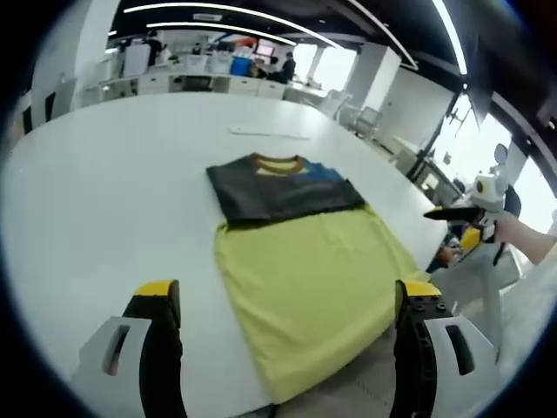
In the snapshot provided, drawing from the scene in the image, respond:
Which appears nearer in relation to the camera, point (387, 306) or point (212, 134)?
point (387, 306)

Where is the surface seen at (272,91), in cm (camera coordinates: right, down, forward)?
(-18.3, -154.9, 220.5)

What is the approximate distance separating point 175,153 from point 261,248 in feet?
0.96

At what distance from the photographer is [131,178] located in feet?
0.83

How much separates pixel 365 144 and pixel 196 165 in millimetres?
858

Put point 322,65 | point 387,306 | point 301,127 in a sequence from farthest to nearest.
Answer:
point 322,65, point 301,127, point 387,306

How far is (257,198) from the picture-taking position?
310 millimetres

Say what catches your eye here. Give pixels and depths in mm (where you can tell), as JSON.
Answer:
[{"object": "faint pale strip", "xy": [265, 133], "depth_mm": 560}, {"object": "white round table", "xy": [104, 183]}]

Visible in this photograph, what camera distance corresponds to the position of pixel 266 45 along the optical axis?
371.2 cm

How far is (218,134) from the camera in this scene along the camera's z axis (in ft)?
1.53

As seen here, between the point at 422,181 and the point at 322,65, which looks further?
the point at 322,65

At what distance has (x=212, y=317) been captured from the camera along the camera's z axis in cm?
16.1

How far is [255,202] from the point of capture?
0.977 feet

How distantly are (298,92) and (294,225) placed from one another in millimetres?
2944

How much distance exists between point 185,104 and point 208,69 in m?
1.78

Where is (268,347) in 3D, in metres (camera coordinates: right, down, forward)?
(-0.019, 0.153, 0.153)

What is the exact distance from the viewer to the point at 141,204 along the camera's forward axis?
0.747 ft

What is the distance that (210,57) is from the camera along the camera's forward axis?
1.60 meters
